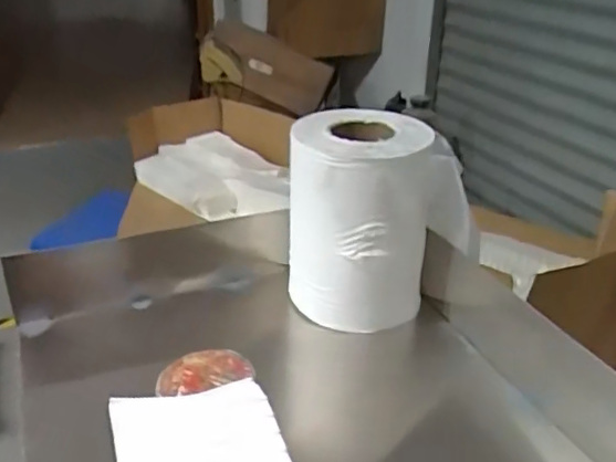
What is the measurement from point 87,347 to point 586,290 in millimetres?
1030

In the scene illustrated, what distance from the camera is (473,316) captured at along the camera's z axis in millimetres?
873

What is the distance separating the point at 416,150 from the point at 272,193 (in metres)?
1.315

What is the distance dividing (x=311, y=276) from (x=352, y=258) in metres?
0.061

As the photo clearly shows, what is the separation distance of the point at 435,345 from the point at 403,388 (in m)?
0.071

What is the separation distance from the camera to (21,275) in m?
0.779

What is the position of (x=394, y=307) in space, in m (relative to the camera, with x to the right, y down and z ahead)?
(0.105, 0.094, 0.785)

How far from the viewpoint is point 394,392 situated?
0.816 metres

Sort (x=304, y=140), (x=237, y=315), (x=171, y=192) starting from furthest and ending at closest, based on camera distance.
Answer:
(x=171, y=192), (x=237, y=315), (x=304, y=140)

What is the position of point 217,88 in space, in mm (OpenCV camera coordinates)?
(-363, -568, 2570)

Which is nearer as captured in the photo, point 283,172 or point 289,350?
point 289,350

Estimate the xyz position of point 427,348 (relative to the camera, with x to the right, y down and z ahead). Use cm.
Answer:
(14.8, 14.6, 79.7)

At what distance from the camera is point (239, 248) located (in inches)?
35.89

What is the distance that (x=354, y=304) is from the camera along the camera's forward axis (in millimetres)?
781

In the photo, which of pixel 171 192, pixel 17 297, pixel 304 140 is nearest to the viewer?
pixel 304 140

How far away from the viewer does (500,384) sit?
711 mm

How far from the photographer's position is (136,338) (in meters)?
0.986

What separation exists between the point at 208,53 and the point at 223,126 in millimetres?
313

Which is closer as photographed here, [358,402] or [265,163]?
[358,402]

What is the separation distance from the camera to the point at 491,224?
2025 mm

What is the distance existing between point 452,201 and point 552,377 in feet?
0.762

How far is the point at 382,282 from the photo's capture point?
76.6cm

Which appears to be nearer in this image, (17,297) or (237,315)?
(17,297)
